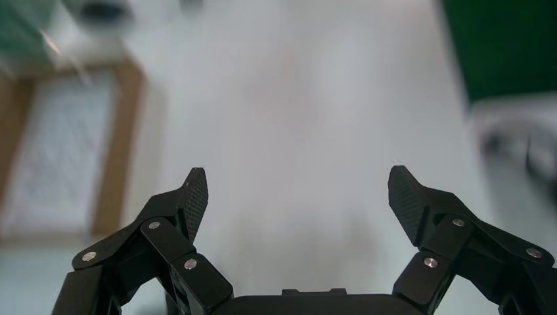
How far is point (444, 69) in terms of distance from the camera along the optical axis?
55.5 centimetres

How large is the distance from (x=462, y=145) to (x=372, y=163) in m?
0.16

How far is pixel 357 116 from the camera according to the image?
1.785ft

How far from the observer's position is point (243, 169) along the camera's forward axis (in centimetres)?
54.1

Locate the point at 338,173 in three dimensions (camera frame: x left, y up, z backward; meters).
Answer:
(-0.107, -0.022, -0.515)

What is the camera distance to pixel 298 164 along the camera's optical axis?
1.739ft

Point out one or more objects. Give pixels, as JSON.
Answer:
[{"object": "box", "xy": [124, 145]}]

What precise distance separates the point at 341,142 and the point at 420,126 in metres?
0.14

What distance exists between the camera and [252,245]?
19.33 inches

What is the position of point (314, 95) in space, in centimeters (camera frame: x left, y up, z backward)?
(-7.1, 13.2, -57.2)

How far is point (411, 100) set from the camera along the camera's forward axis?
21.26 inches

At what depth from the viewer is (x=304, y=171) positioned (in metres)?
0.52

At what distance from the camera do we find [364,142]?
0.53m

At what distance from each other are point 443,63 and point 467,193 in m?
0.26

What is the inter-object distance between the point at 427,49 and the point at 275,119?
1.110ft
